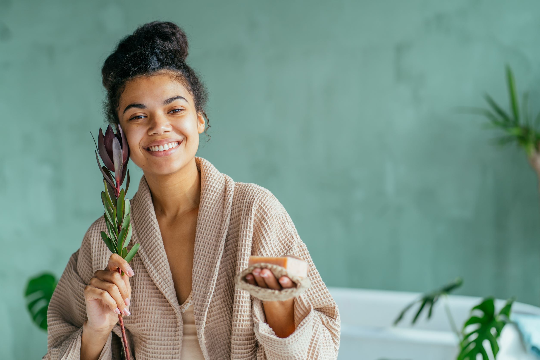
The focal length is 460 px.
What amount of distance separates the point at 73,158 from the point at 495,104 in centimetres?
283

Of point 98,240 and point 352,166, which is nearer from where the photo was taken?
point 98,240

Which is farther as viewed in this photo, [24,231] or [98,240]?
[24,231]

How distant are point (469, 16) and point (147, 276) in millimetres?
2669

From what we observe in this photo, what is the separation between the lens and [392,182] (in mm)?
3109

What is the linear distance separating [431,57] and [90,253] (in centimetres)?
253

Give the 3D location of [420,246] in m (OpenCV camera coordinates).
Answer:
(1.02, 0.45, 3.14)

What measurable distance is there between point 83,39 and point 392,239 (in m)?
2.55

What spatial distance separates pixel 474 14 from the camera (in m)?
2.90

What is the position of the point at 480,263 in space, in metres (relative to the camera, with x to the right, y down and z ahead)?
(1.39, 0.55, 3.06)

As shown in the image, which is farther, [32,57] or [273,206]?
[32,57]

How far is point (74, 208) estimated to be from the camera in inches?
129

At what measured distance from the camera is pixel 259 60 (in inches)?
126

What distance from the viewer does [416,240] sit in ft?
10.3

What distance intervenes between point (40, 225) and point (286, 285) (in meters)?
2.92

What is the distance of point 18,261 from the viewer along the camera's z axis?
3.15 metres

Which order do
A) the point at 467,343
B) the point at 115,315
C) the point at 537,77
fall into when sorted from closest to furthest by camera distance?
the point at 115,315
the point at 467,343
the point at 537,77

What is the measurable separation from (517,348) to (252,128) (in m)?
2.03

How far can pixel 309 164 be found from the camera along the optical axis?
3.21 metres

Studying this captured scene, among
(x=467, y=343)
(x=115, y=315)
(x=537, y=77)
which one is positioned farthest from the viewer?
(x=537, y=77)

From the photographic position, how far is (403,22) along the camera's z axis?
300 cm

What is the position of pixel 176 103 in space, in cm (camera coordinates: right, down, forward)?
(-22, -18, 110)

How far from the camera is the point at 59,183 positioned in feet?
10.6
